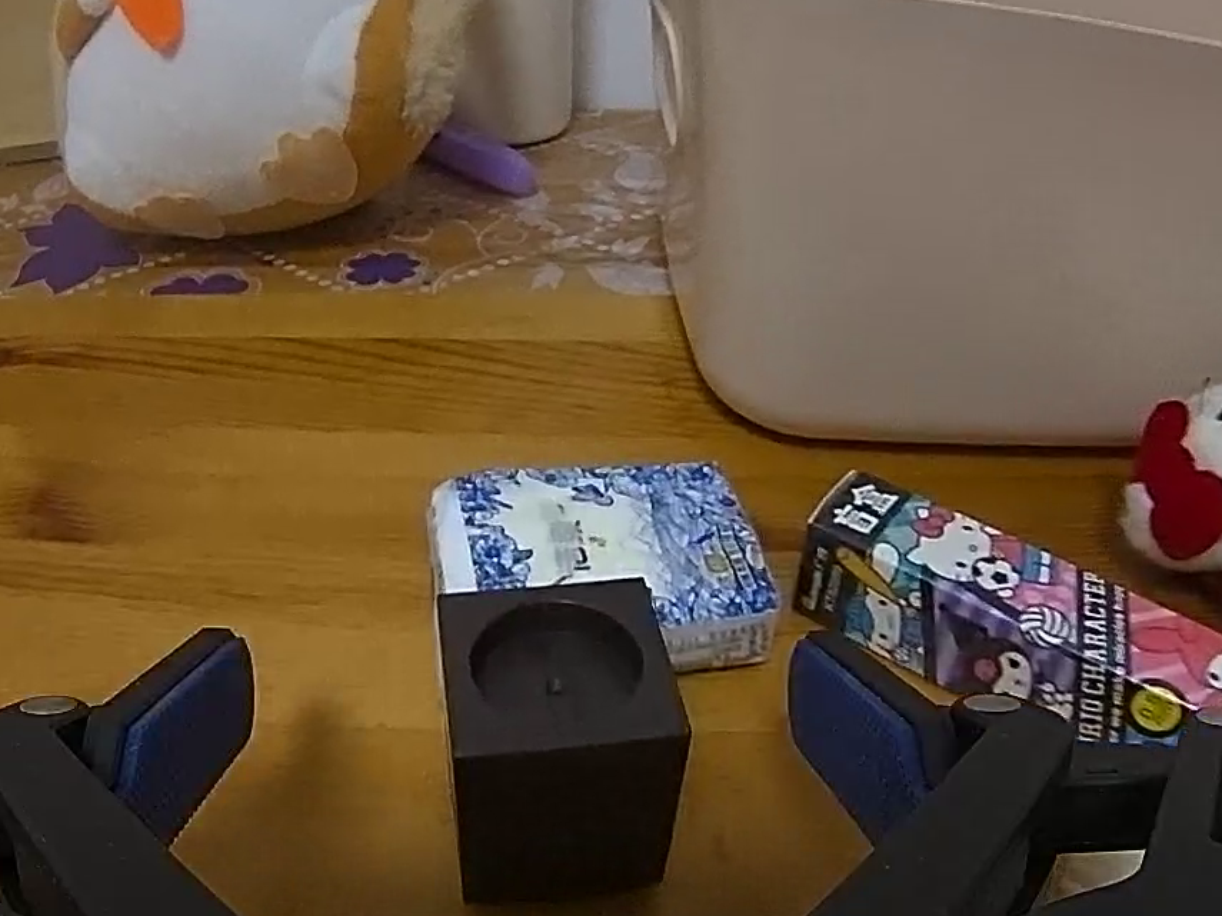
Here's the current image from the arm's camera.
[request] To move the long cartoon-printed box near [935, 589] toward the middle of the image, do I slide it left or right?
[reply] Left.
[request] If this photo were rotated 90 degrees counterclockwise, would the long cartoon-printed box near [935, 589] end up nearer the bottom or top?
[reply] Top.
